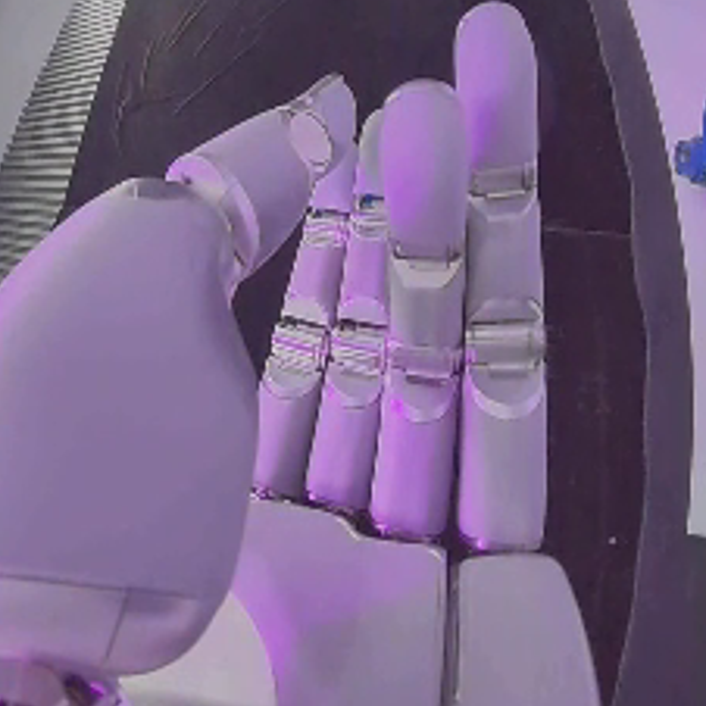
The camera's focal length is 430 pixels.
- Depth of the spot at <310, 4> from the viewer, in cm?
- 91.8 cm
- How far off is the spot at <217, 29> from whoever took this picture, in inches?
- 37.6 in
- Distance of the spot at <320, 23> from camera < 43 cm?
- no
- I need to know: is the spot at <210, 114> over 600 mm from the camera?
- yes
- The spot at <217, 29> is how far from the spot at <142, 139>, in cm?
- 32.4 cm
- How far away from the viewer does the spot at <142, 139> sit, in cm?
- 91.9 cm
